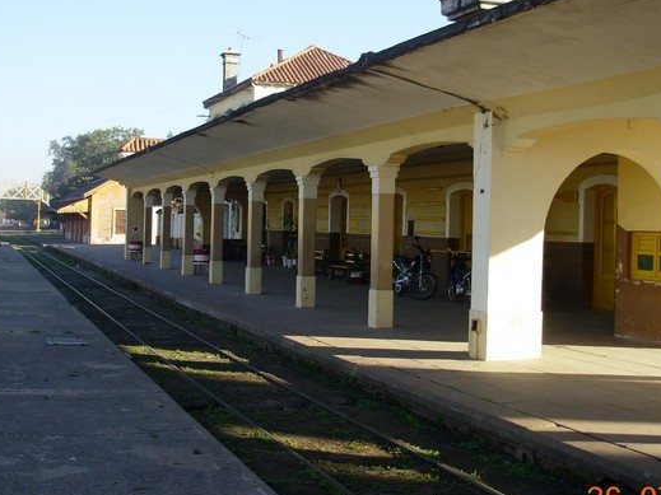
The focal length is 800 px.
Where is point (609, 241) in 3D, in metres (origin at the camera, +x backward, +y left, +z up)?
(-14.61, -5.09, 0.12)

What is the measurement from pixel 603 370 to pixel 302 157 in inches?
333

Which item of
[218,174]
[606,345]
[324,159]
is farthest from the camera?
[218,174]

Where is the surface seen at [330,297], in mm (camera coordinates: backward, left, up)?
(-18214, 0, -1125)

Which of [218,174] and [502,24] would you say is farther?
[218,174]

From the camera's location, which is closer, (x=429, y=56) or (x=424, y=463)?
(x=424, y=463)

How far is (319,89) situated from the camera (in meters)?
11.2

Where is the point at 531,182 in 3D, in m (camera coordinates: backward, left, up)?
(-10.03, -2.52, 0.82)

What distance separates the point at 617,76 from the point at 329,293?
1207cm

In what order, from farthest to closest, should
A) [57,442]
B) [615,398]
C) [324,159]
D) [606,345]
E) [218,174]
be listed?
[218,174] → [324,159] → [606,345] → [615,398] → [57,442]

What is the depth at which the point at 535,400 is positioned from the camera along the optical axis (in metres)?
7.64

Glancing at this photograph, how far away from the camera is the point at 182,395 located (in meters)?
9.00

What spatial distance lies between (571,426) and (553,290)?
9132 millimetres

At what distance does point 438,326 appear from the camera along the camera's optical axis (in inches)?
521

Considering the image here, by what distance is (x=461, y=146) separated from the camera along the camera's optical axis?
1478cm

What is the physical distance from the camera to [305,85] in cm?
1142

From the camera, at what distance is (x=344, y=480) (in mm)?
6000

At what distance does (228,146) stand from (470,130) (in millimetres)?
8884

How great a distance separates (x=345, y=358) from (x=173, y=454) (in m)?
4.29

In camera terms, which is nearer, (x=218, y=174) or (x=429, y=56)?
(x=429, y=56)

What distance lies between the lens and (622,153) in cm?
1028

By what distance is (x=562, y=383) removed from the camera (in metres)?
8.48

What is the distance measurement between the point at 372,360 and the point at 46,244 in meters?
43.9
